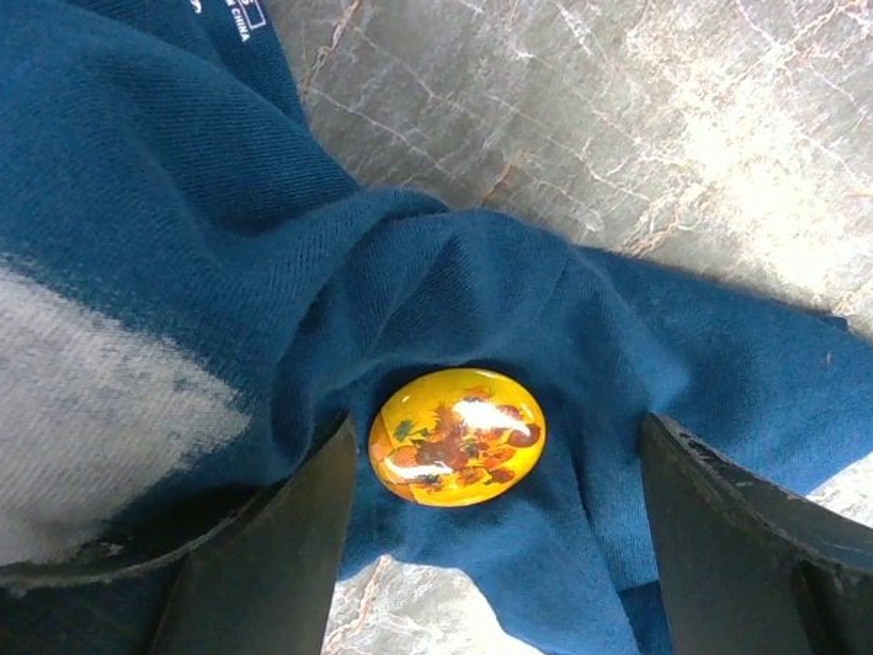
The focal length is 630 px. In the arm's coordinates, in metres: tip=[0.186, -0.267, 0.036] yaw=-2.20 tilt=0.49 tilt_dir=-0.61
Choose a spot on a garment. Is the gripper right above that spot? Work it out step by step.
Garment: at (163, 297)
Spot straight below the gripper: (498, 422)
Offset right in the image: about -0.036 m
Offset up in the image: about 0.053 m
Image right, in the arm's axes = (cos(yaw), sin(yaw)) = (cos(-2.20), sin(-2.20)) = (-0.589, -0.808)
Image up, in the arm's axes = (-sin(yaw), cos(yaw)) = (0.808, -0.589)
Move = offset right * image right + offset up * image up = -0.036 * (-0.589, -0.808) + 0.053 * (0.808, -0.589) = (0.064, -0.002) m
Target = tip + move = (0.186, -0.267) + (0.064, -0.002) = (0.250, -0.269) m
Length of the move = sqrt(0.064^2 + (-0.002)^2) = 0.064 m
Lined up (within 0.02 m)? 0.064 >= 0.02, so no
